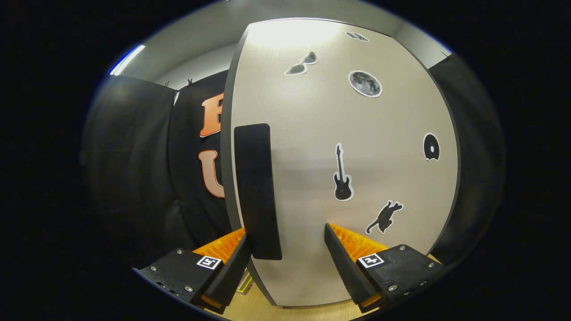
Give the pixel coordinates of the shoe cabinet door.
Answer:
(357, 156)

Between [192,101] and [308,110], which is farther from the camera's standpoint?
[192,101]

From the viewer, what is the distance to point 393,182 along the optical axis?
149 millimetres

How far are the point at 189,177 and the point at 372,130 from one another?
0.67 m

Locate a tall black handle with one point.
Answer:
(258, 191)

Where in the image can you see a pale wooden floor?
[250,310]

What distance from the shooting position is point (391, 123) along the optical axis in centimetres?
14.9

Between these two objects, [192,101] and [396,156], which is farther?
[192,101]

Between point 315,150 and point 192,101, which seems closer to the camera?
point 315,150

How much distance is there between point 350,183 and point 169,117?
34.32 inches

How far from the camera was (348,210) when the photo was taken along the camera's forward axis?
15.4 cm

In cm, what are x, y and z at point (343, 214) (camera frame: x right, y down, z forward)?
(6.3, 6.5, 15.4)

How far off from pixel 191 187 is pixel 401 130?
0.72 m

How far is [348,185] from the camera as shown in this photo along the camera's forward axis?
0.15 metres

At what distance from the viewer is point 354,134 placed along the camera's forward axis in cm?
15.3

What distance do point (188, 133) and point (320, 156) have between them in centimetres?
64.2

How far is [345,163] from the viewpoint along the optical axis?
15.4cm

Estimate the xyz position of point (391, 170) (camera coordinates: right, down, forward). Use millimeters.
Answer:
(125, 5, 149)

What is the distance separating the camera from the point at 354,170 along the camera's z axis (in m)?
0.15

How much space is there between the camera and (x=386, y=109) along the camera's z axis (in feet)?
0.49

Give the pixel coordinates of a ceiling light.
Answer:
(127, 59)
